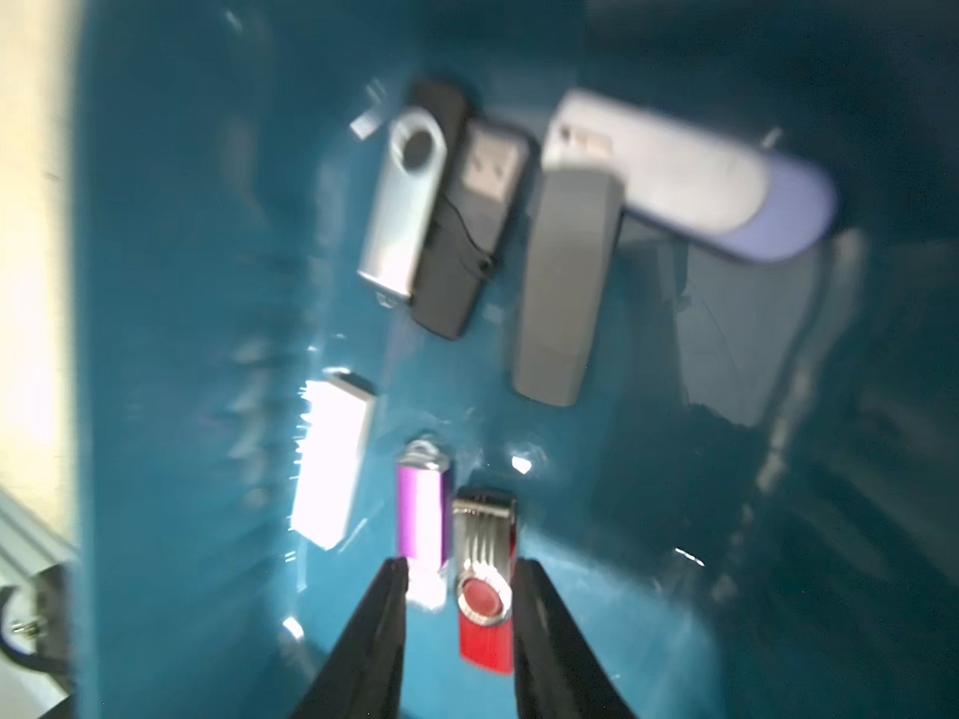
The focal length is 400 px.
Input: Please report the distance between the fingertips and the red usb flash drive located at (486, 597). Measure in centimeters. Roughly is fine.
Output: 3 cm
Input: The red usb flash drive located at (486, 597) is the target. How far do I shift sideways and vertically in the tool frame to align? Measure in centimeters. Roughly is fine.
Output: right 1 cm, down 3 cm
